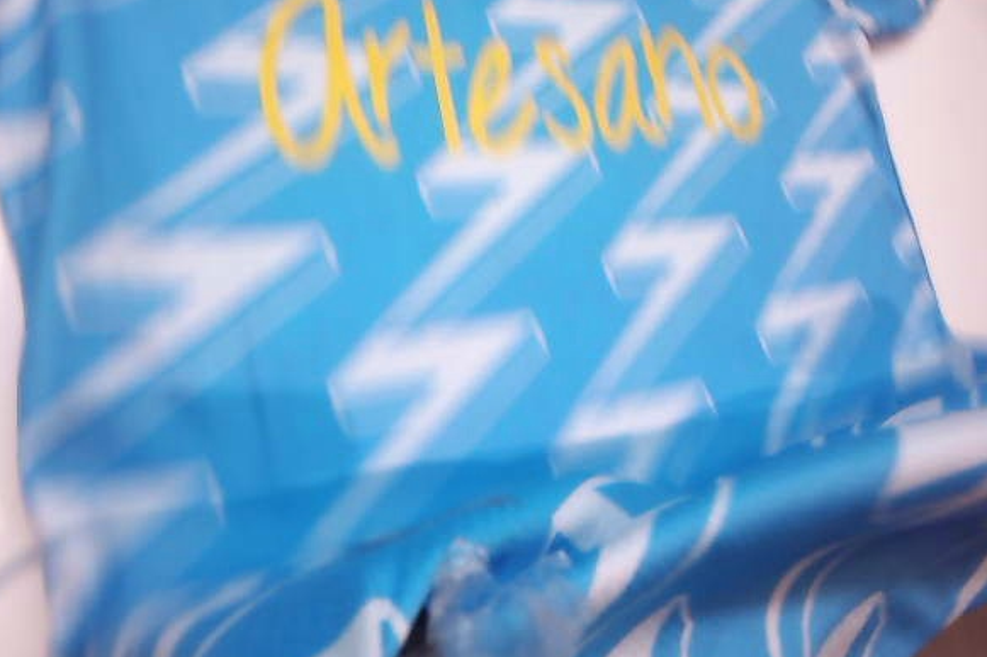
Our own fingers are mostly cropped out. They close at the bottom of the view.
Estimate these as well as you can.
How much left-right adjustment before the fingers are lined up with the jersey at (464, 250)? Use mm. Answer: right by 8
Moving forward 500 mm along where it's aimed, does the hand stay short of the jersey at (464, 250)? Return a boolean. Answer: False
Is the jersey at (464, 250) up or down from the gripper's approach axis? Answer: down
